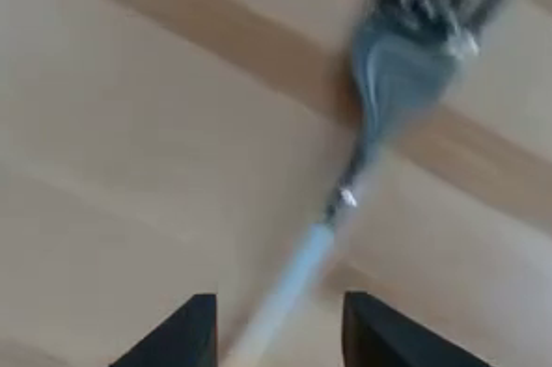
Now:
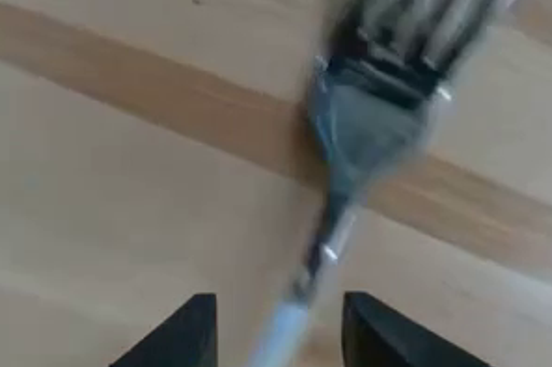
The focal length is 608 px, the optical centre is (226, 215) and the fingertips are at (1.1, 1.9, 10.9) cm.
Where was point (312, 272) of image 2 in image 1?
[338, 206]
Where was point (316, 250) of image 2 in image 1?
[341, 189]
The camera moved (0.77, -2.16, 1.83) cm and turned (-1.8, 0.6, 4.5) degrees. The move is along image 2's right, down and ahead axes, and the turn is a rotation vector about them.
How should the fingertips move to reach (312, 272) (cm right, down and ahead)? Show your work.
Same point in image 1: (338, 206)
Lens distortion: small
Without the rotation = (338, 206) rotated by (1.8, -0.6, -4.5) degrees = (330, 178)
Parallax in y = 178 - 272 = -94 px
Pixels from centre = 178 - 215 = -37 px
Depth = (focal length · move down - pixels from centre · move ahead) / parallax = (608 · (-2.16) - (-37) · 1.83) / (-94) = (-1313.28 - (-67.71)) / (-94) = -1245.57 / (-94) = 13.3 cm
Right of the camera = (x - centre x) · depth / focal length = (312 - 226) · 13.3 / 608 = 1.9 cm
Down from the camera = (y - centre y) · depth / focal length = (272 - 215) · 13.3 / 608 = 1.2 cm
Offset = (right, down, depth) - fingertips = (1.9, 1.2, 13.3) - (1.1, 1.9, 10.9) = (0.8, -0.7, 2.4) cm
Between the fingers? no
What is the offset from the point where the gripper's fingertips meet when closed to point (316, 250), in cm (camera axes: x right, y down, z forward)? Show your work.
Same point in image 1: (341, 189)
Lens distortion: small
Without the rotation = (341, 189) rotated by (1.8, -0.6, -4.5) degrees = (332, 161)
Parallax in y = 161 - 250 = -89 px
Pixels from centre = 161 - 215 = -54 px
Depth = (focal length · move down - pixels from centre · move ahead) / parallax = (608 · (-2.16) - (-54) · 1.83) / (-89) = (-1313.28 - (-98.82)) / (-89) = -1214.46 / (-89) = 13.6 cm
Right of the camera = (x - centre x) · depth / focal length = (316 - 226) · 13.6 / 608 = 2.0 cm
Down from the camera = (y - centre y) · depth / focal length = (250 - 215) · 13.6 / 608 = 0.8 cm
Offset = (right, down, depth) - fingertips = (2.0, 0.8, 13.6) - (1.1, 1.9, 10.9) = (0.9, -1.1, 2.7) cm
Between the fingers? no
